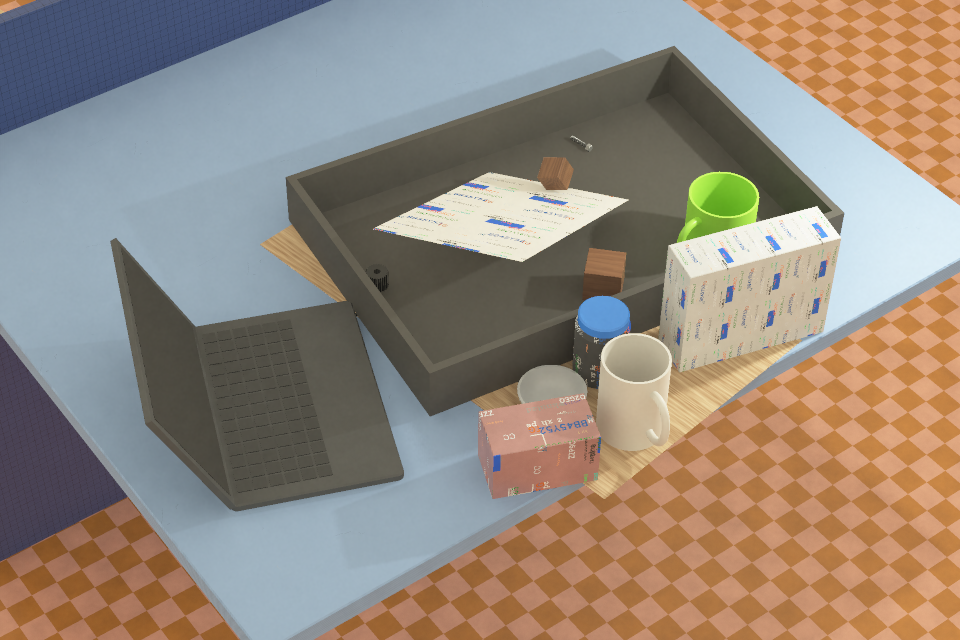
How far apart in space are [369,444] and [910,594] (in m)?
1.27

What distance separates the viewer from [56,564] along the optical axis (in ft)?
10.67

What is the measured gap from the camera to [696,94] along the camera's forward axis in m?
2.74

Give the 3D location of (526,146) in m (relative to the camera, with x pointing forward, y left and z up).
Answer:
(2.720, -0.064, 0.239)

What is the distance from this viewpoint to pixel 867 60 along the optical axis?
13.940 feet

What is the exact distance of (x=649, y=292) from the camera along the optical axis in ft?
7.95

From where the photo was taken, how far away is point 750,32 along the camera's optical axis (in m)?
4.32

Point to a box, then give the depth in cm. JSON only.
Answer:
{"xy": [748, 288], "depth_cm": 236.0}

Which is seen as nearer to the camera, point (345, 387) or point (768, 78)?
point (345, 387)

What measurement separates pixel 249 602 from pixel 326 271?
530 mm

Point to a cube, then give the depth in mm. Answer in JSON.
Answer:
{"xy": [603, 273], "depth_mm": 2472}

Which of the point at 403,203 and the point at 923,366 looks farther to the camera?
the point at 923,366

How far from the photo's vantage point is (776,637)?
316.6 centimetres

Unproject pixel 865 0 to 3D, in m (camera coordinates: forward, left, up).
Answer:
(4.405, -0.861, 0.714)

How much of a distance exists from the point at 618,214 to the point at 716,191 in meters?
0.14

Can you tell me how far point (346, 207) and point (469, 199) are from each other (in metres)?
0.18

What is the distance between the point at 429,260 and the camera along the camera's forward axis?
8.381 feet

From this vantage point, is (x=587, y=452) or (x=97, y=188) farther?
(x=97, y=188)

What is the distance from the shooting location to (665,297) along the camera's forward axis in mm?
2400
